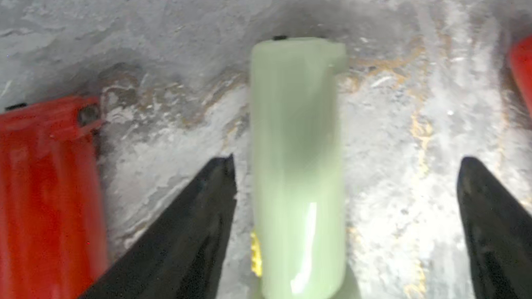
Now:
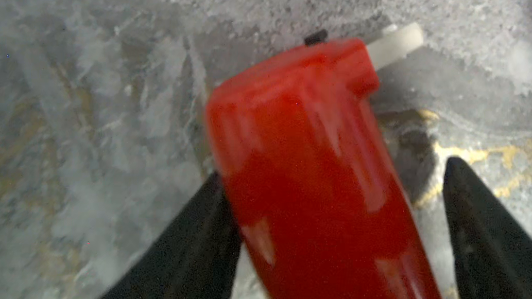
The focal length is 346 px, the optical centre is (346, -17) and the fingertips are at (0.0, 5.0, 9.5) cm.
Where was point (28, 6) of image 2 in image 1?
out of view
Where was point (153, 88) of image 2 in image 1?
[482, 43]
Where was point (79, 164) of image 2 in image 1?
[438, 77]
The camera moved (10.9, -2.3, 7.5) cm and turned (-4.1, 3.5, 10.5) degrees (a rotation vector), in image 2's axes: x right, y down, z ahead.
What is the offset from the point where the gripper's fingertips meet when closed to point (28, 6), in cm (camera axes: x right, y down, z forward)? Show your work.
In image 1: out of view, so can't triangulate
Depth: about 9.0 cm
Right of the camera = (x - centre x) * depth / focal length = (28 - 346) * 9.0 / 346 = -8.3 cm
Down from the camera = (y - centre y) * depth / focal length = (6 - (-17)) * 9.0 / 346 = 0.6 cm
Offset = (right, down, depth) - fingertips = (-8.3, 0.6, 9.0) - (0.0, 5.0, 9.5) = (-8.3, -4.4, -0.5) cm
Is that point where the fingertips would close? no
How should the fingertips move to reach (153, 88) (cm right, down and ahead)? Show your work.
In image 1: (482, 43)
Lens distortion: small
Without the rotation = (482, 43) rotated by (4.1, -3.5, -10.5) degrees = (463, -6)
Disparity in x = 463 - 153 = 310 px
Pixels from centre = 463 - 346 = 117 px
Depth = (focal length * move right - pixels from centre * move ahead) / disparity = (346 * 10.9 - 117 * 7.5) / 310 = (3771.4 - 877.5) / 310 = 2893.9 / 310 = 9.3 cm
Right of the camera = (x - centre x) * depth / focal length = (153 - 346) * 9.3 / 346 = -5.2 cm
Down from the camera = (y - centre y) * depth / focal length = (88 - (-17)) * 9.3 / 346 = 2.8 cm
Offset = (right, down, depth) - fingertips = (-5.2, 2.8, 9.3) - (0.0, 5.0, 9.5) = (-5.2, -2.2, -0.2) cm
Is that point where the fingertips would close? no
